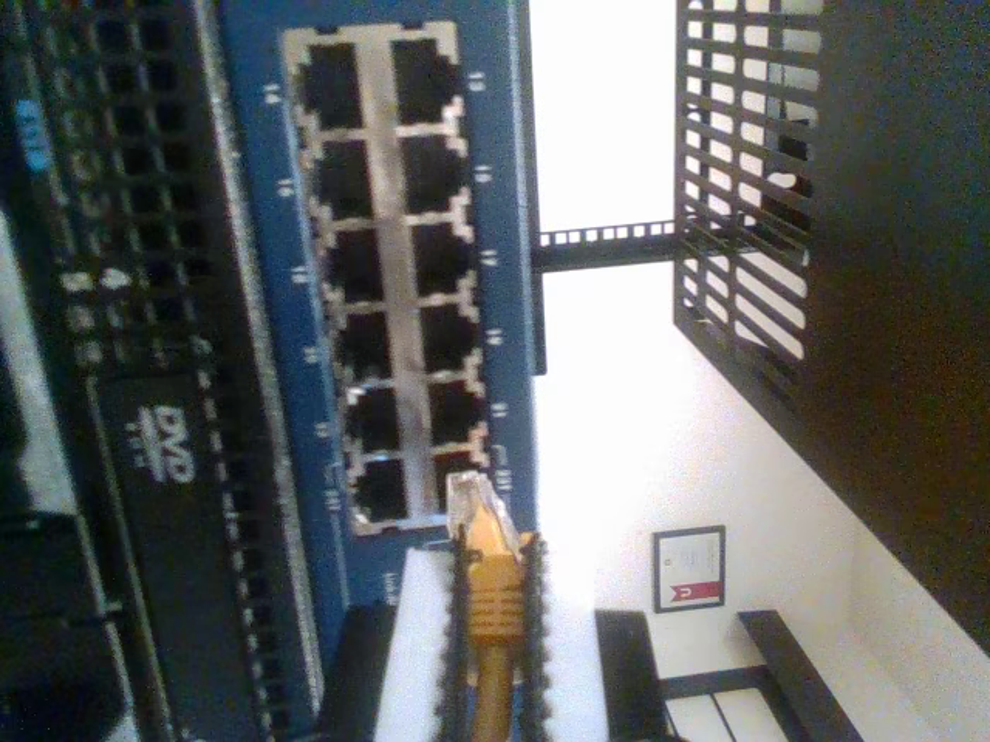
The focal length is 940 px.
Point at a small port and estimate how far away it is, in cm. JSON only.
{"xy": [424, 73], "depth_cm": 14.9}
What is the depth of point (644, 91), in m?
1.313
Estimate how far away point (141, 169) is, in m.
0.136
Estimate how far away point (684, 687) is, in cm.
385.3
